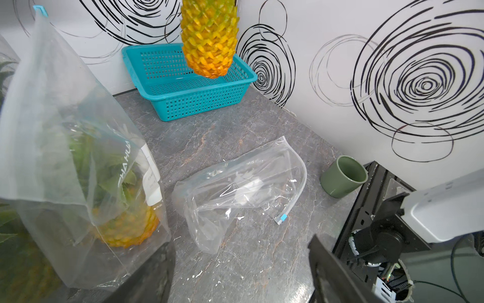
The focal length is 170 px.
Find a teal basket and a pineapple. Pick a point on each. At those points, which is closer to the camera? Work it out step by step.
Teal basket: pixel (182, 94), depth ≈ 43.2 cm
Pineapple: pixel (209, 17), depth ≈ 25.8 cm
Comparison: 25.8 < 43.2
Answer: pineapple
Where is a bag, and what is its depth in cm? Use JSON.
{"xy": [261, 179], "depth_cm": 44.6}
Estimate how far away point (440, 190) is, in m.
0.24
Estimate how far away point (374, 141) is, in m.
0.55
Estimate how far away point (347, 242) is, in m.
0.39
